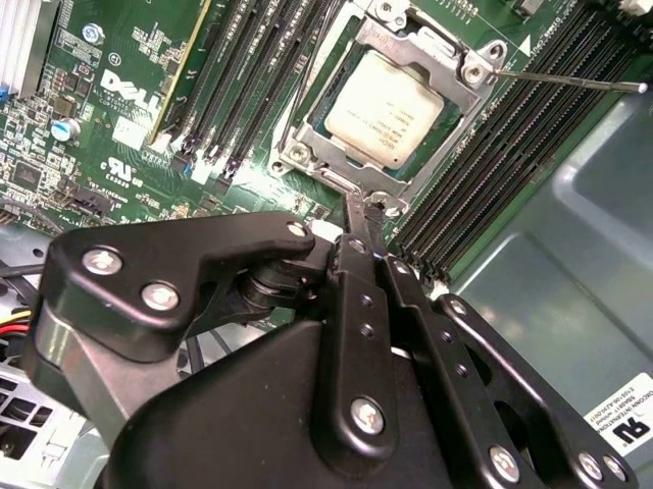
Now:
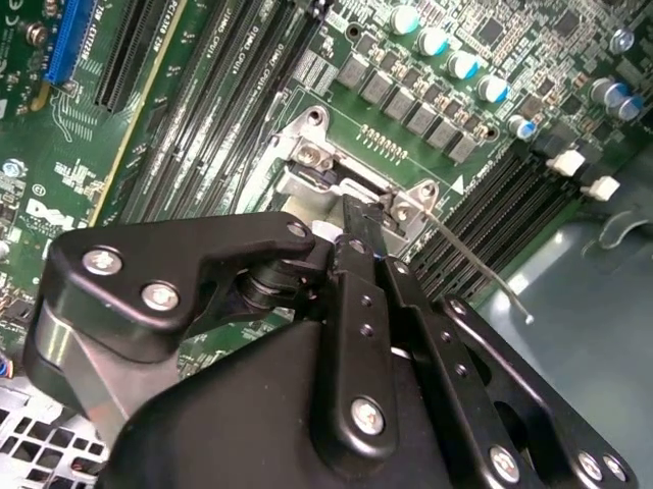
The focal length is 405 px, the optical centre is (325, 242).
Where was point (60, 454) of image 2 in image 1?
hidden
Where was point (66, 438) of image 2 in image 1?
hidden
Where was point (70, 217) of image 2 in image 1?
[143, 90]
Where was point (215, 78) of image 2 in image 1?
out of view
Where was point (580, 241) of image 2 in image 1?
[645, 103]
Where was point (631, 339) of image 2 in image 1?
out of view
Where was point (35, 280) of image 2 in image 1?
[103, 165]
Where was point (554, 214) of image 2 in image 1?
[620, 74]
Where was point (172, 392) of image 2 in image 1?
on the gripper
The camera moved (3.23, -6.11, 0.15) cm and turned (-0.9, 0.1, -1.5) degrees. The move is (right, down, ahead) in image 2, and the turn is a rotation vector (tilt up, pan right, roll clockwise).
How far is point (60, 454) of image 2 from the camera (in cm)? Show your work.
Match in image 1: hidden, so can't triangulate
Depth by eye ≈ 24.4 cm
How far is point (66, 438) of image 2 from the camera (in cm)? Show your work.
Match in image 1: hidden, so can't triangulate
Depth by eye ≈ 25.1 cm
